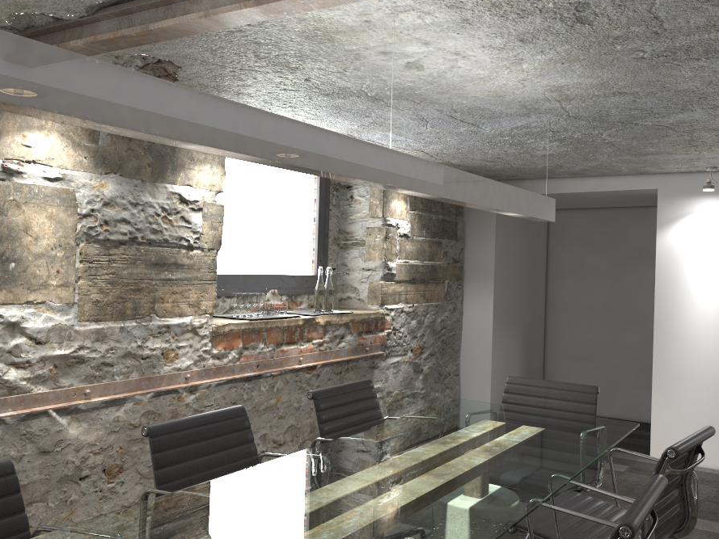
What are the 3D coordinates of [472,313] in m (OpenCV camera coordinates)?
(0.98, 0.38, 6.16)

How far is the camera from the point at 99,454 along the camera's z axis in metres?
3.14

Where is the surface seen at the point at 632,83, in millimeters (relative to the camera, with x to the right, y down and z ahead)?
(1093, -746, 2849)

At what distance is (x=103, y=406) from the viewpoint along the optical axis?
3149 mm

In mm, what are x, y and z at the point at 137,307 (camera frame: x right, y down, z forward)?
(-1006, 172, 3281)

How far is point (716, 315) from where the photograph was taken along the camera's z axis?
5120mm

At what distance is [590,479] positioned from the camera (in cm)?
331

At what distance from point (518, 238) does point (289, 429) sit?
320 cm

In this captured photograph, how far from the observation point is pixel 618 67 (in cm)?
263

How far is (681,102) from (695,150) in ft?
4.50

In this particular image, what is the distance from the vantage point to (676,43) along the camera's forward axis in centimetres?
233

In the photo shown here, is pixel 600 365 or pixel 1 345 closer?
pixel 1 345

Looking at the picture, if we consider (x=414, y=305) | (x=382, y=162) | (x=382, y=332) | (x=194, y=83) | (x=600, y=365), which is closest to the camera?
(x=382, y=162)

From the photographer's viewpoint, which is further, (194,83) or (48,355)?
(194,83)

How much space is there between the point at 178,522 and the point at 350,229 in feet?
11.5

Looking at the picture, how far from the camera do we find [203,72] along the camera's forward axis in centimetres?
291

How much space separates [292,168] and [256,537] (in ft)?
3.02

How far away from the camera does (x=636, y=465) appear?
518 centimetres

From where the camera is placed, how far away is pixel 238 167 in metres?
4.37

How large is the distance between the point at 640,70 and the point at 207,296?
225cm

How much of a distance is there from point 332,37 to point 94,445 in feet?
6.55

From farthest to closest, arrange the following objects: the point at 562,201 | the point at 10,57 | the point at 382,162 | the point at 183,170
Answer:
the point at 562,201
the point at 183,170
the point at 382,162
the point at 10,57

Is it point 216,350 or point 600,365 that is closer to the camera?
point 216,350
